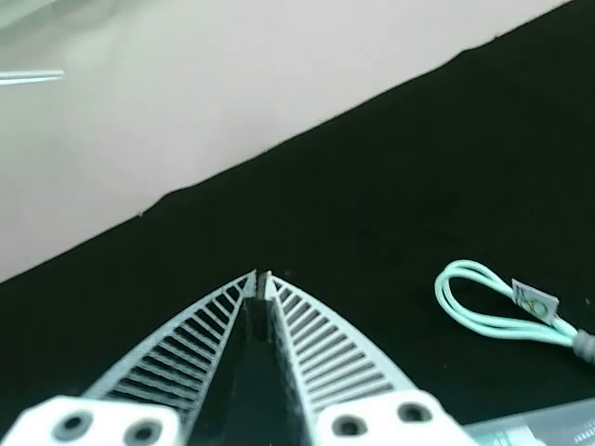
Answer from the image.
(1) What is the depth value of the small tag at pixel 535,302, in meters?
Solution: ~0.285 meters
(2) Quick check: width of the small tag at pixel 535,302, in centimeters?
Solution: ~1.6 centimeters
